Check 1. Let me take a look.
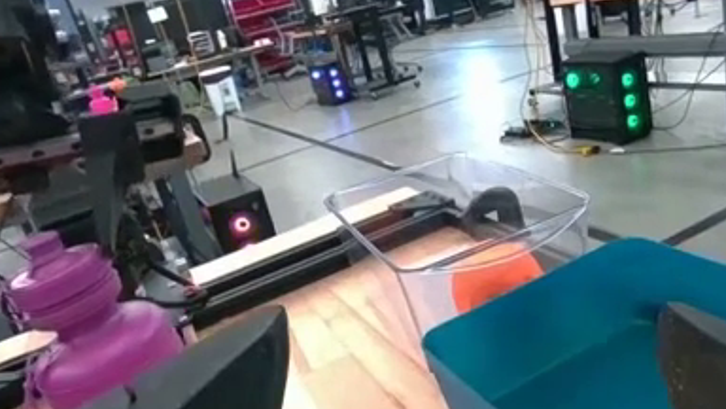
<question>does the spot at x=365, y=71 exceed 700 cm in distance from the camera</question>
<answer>no</answer>
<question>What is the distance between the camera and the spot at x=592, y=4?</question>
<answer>356 cm</answer>
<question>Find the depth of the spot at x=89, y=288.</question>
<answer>32 cm</answer>
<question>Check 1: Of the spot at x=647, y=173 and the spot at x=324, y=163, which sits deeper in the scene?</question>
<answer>the spot at x=324, y=163</answer>
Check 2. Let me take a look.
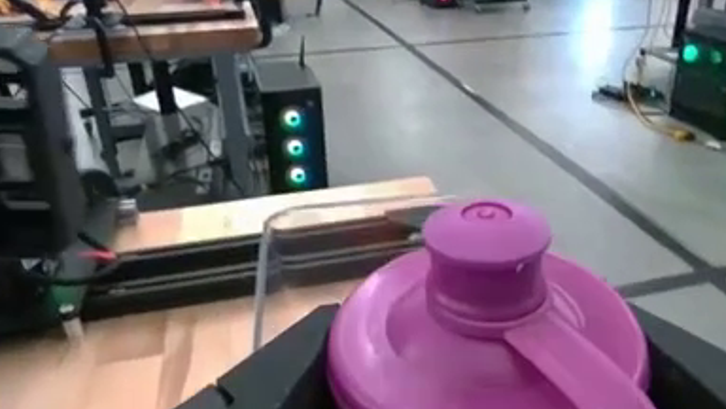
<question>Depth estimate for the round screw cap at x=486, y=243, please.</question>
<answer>8 cm</answer>
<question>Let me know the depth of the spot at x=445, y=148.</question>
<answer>300 cm</answer>
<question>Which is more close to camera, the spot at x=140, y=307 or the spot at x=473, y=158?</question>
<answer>the spot at x=140, y=307</answer>
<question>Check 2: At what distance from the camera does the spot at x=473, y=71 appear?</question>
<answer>418 cm</answer>
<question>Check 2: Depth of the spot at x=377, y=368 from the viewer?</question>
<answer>8 cm</answer>
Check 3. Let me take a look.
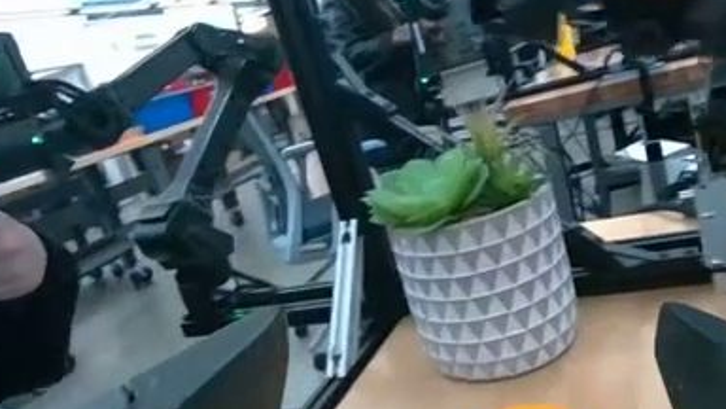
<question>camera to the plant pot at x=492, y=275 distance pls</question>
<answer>42 cm</answer>
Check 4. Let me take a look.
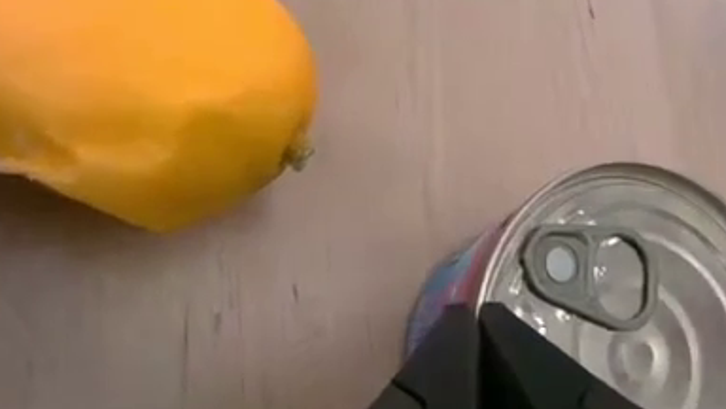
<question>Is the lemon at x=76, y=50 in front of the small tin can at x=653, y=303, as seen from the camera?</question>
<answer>yes</answer>
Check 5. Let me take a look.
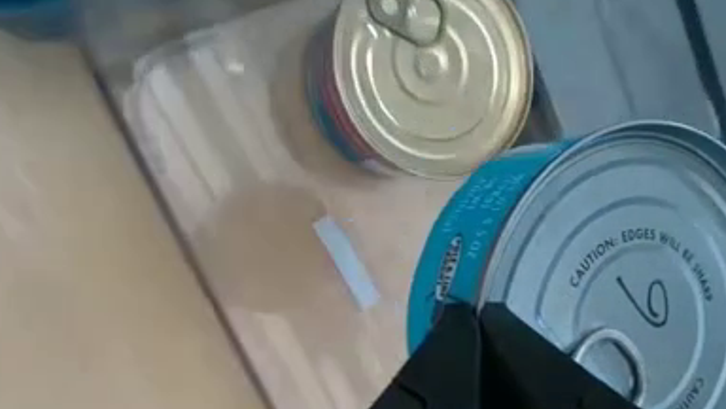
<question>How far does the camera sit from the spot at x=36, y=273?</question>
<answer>22 cm</answer>
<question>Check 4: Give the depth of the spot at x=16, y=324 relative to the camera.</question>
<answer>12 cm</answer>
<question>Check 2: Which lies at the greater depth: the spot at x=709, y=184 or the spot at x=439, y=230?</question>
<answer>the spot at x=709, y=184</answer>
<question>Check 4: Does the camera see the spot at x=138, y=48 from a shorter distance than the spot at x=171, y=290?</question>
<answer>yes</answer>
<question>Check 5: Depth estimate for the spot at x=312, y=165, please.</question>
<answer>26 cm</answer>
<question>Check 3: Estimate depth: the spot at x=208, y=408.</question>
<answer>8 cm</answer>
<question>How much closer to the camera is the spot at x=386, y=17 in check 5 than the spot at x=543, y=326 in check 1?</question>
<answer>19 cm</answer>
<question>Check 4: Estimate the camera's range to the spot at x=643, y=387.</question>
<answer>12 cm</answer>
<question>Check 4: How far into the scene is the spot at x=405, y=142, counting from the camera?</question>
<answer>16 cm</answer>
